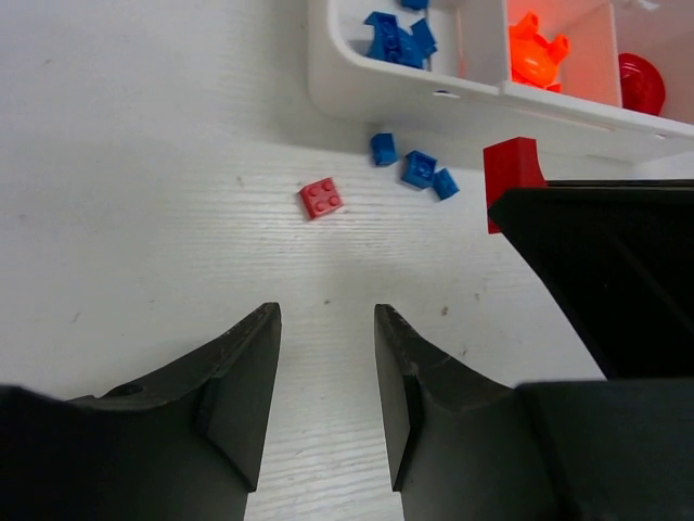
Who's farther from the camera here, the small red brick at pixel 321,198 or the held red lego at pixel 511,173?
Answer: small red brick
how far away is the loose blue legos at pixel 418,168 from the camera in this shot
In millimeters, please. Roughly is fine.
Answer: 232
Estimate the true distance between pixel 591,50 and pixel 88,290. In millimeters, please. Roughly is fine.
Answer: 313
